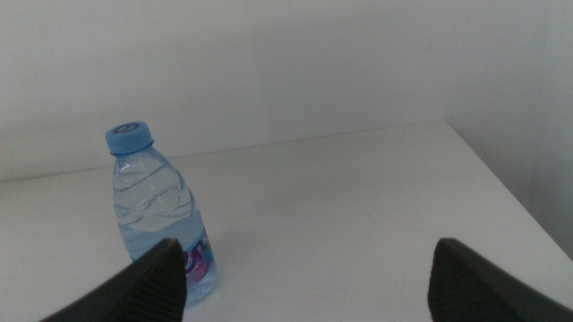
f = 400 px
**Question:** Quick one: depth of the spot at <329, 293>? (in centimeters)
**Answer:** 34.2 cm.

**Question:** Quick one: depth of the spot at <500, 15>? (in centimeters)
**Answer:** 55.1 cm.

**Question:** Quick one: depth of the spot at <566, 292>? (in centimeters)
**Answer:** 30.6 cm.

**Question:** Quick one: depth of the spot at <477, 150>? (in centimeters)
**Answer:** 64.4 cm.

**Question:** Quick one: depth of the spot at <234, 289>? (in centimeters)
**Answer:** 36.5 cm.

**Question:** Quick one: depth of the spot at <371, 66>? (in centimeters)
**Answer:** 58.5 cm.

